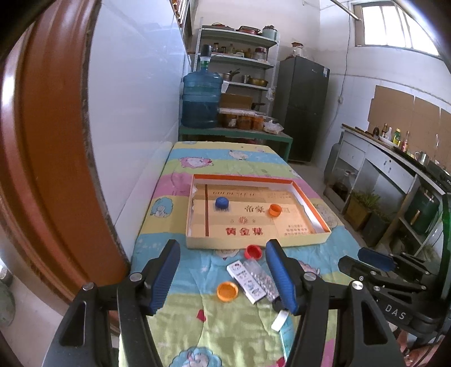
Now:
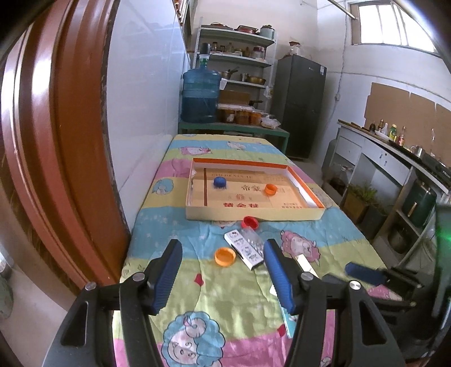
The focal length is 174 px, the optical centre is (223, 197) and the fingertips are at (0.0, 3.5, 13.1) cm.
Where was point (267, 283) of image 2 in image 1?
[269, 317]
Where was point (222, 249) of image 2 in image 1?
[224, 283]
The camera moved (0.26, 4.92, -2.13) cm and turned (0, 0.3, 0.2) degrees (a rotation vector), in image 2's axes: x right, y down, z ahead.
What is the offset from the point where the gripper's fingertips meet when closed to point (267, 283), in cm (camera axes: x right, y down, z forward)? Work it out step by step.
Same point in image 1: (269, 317)
Lens distortion: too large to triangulate
Depth ≈ 22.0 cm
Right of the camera ≈ 6.3 cm
Down from the camera ≈ 12.3 cm
From the fingertips = (right, down, depth) - fingertips = (6.3, 12.3, 22.0) - (0.0, 3.5, 13.1) = (6.3, 8.8, 8.9) cm
Is that point where the fingertips would close? no
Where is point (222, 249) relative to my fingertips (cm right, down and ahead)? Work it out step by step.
Same point in image 1: (224, 283)
Lens distortion: too large to triangulate
Depth ≈ 25.6 cm
Right of the camera ≈ -0.1 cm
Down from the camera ≈ 7.9 cm
From the fingertips = (right, down, depth) - fingertips = (-0.1, 7.9, 25.6) - (0.0, 3.5, 13.1) = (-0.1, 4.4, 12.5) cm
Is that point where the fingertips would close? no
